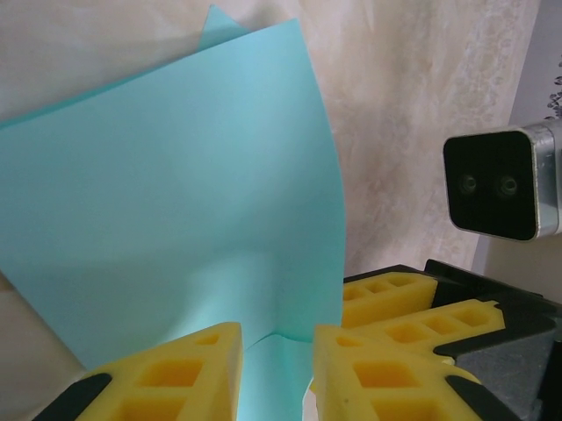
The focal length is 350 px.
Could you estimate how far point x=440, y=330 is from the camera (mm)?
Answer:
The depth is 96 mm.
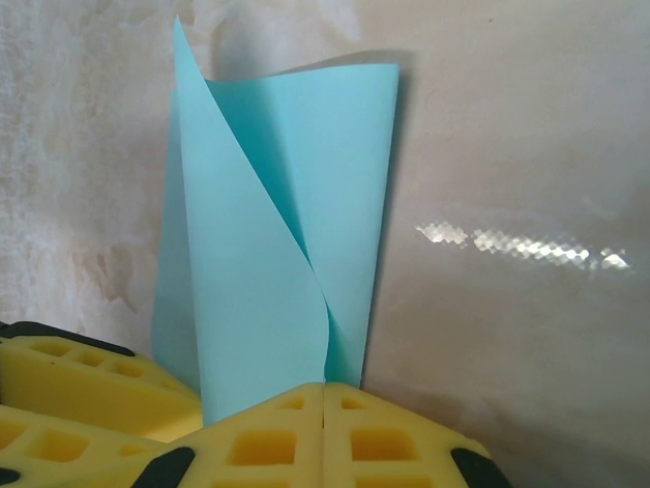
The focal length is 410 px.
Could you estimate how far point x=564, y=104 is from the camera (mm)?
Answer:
The depth is 63 mm.
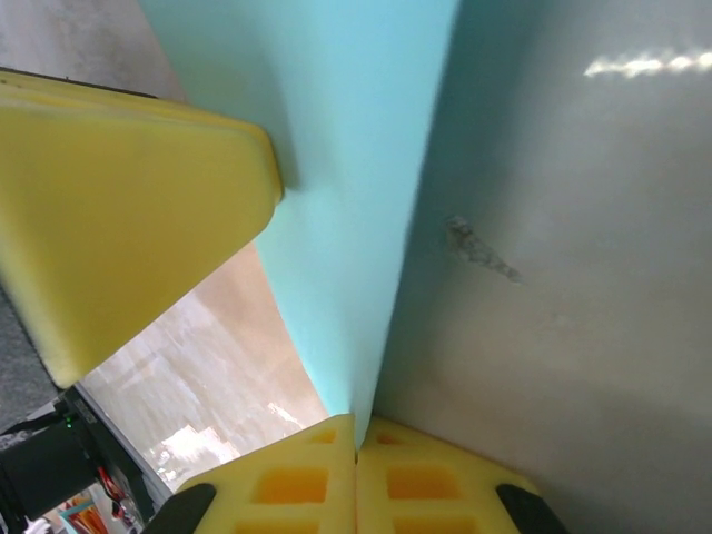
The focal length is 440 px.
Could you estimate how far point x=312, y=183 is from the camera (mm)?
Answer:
The depth is 77 mm.
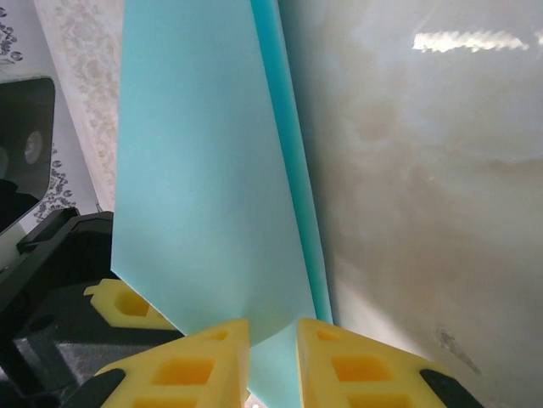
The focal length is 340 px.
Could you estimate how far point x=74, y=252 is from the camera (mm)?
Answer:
The depth is 122 mm.
